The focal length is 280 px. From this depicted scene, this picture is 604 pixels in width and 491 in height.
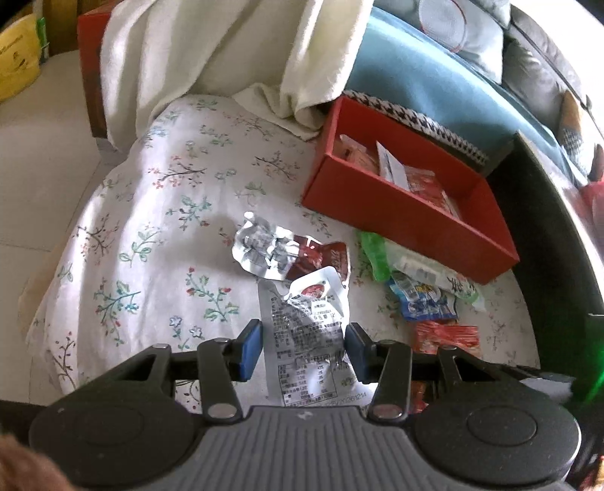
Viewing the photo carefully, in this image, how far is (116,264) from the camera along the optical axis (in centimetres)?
19.2

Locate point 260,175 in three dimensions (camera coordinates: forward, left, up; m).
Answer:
(0.296, 0.048, 0.095)

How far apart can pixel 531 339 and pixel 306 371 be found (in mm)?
416

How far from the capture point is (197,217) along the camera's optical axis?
24.4 centimetres

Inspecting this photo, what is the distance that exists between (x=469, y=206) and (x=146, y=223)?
1.536 ft

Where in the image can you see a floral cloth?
(150, 226)

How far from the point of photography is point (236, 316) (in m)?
0.215

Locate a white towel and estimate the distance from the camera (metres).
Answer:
(226, 56), 0.299 metres

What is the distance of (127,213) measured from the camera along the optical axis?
0.701 ft

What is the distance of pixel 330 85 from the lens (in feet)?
0.951

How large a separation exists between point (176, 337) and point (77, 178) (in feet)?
1.806

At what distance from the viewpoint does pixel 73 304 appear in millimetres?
170

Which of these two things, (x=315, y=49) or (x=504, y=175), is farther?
(x=504, y=175)

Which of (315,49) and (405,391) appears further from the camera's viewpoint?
(315,49)

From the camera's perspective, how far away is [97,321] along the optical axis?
0.172m

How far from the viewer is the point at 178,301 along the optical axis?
0.669 feet

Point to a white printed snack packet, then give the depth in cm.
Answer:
(303, 340), 14.4 cm

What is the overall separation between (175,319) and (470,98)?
1.672 ft

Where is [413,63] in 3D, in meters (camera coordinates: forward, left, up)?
(0.310, -0.160, 0.290)
